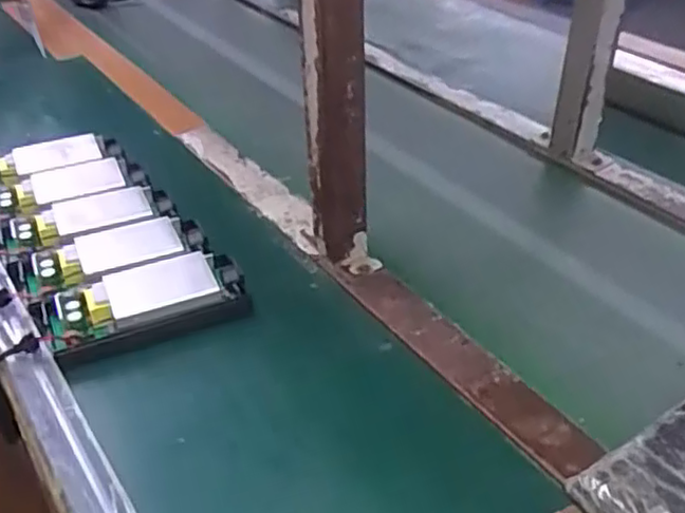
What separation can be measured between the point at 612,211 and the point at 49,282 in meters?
0.623

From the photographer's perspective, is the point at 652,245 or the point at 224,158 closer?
the point at 652,245

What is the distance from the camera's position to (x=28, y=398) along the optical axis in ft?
1.890

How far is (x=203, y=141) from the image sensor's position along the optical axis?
94.8 centimetres

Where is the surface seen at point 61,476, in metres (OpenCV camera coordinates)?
(-0.200, 0.157, 0.505)

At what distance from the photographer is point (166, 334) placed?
24.69 inches

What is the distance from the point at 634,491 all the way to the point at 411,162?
0.559m

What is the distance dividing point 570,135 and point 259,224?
39.9 cm

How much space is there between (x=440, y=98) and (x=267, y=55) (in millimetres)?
498

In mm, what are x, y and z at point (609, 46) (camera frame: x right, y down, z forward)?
(296, -233, 774)

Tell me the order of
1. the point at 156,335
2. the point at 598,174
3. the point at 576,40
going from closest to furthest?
the point at 156,335, the point at 576,40, the point at 598,174

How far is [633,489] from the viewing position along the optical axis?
46.3 centimetres

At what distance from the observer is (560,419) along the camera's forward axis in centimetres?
53.8

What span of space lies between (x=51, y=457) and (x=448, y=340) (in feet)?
1.078

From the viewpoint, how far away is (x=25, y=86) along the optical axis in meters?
1.442

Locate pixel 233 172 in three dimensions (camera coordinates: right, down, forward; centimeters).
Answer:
(-14.0, -10.8, 90.5)

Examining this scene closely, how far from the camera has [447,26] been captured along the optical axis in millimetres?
1406

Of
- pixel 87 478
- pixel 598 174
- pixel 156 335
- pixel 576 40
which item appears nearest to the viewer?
pixel 87 478

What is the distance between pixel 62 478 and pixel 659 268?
0.628 meters

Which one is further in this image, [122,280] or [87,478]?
[122,280]

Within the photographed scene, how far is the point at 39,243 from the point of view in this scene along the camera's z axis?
0.721 metres

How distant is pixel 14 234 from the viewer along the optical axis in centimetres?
73.2

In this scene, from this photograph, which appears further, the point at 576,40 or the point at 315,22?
the point at 576,40
